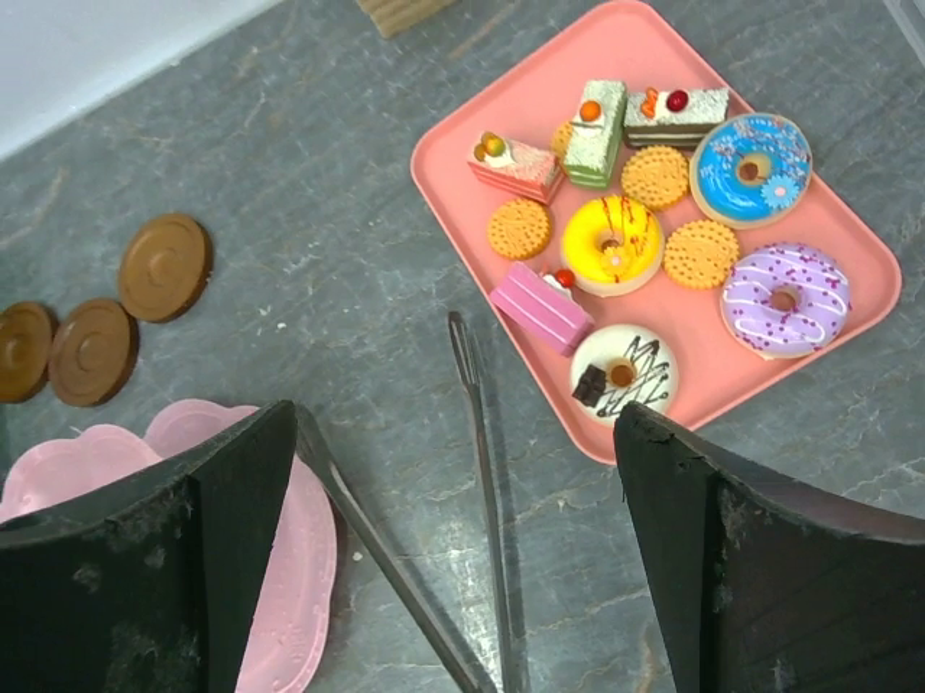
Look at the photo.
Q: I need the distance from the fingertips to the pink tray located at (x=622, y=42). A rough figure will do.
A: 0.40 m
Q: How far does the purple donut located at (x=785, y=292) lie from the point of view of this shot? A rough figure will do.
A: 0.34 m
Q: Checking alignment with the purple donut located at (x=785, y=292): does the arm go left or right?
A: Right
